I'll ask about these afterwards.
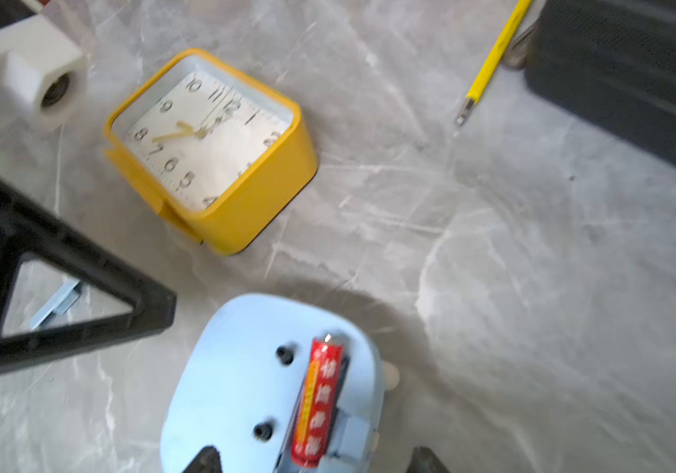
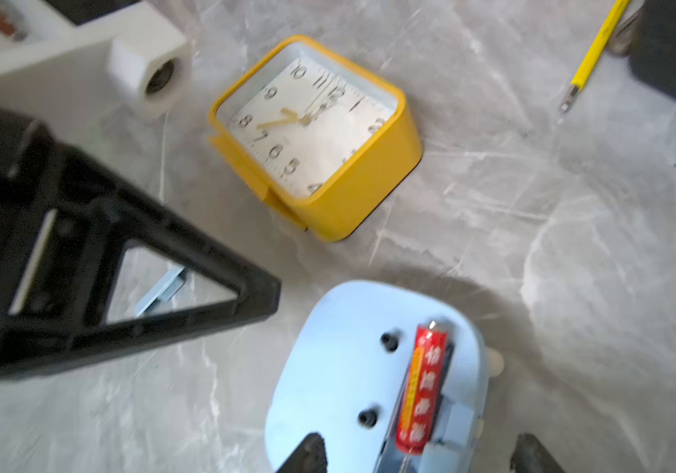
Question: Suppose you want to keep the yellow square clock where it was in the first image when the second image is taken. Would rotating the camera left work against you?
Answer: Yes.

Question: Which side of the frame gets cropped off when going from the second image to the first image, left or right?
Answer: Left.

